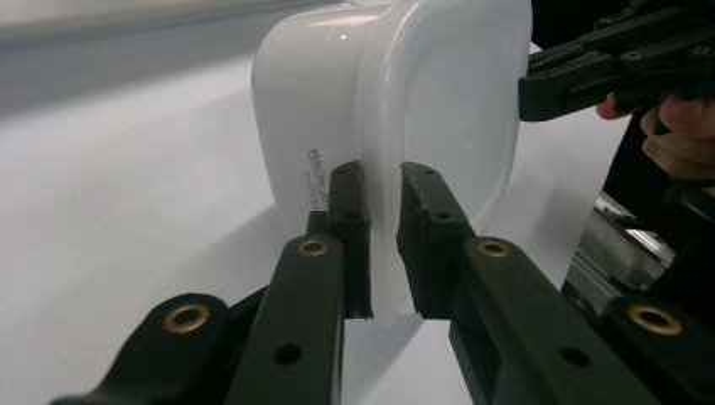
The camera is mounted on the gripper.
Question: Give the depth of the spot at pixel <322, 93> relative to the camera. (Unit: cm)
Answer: ~12.3 cm

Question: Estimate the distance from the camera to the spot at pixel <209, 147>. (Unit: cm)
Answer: ~19.8 cm

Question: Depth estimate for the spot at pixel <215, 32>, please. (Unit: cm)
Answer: ~25.3 cm

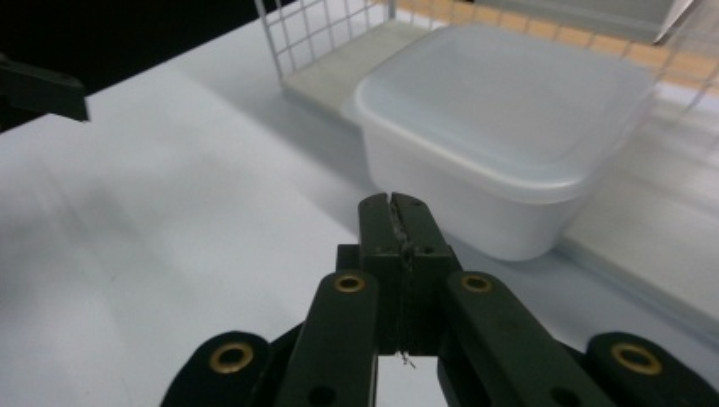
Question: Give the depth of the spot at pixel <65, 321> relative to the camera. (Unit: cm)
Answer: ~21.6 cm

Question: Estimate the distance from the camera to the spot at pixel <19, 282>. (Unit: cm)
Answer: ~23.9 cm

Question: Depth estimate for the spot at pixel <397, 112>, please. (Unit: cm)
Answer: ~18.1 cm

